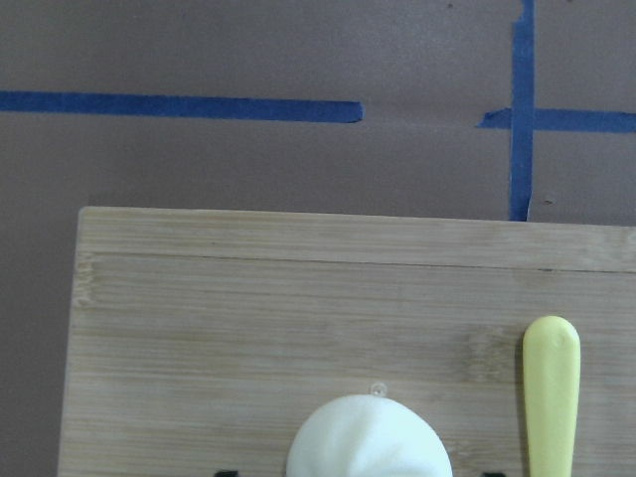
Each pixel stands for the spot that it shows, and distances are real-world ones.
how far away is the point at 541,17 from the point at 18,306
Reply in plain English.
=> The segment joining the point at 18,306 and the point at 541,17 has a length of 270 millimeters.
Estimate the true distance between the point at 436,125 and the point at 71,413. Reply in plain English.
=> The point at 71,413 lies at a distance from the point at 436,125 of about 196 millimeters.
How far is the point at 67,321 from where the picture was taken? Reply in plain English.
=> Relative to the camera, the point at 67,321 sits at a depth of 203 millimeters.
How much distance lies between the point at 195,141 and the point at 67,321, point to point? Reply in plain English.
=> The point at 195,141 and the point at 67,321 sit about 98 millimeters from each other.
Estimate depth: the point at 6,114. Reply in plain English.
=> The range from the camera to the point at 6,114 is 212 millimeters.
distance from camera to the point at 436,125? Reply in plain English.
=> The camera is separated from the point at 436,125 by 207 millimeters.
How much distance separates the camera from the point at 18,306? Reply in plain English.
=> The point at 18,306 appears at a camera distance of 204 millimeters.
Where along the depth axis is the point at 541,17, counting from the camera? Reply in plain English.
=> The point at 541,17 sits 210 millimeters from the camera.
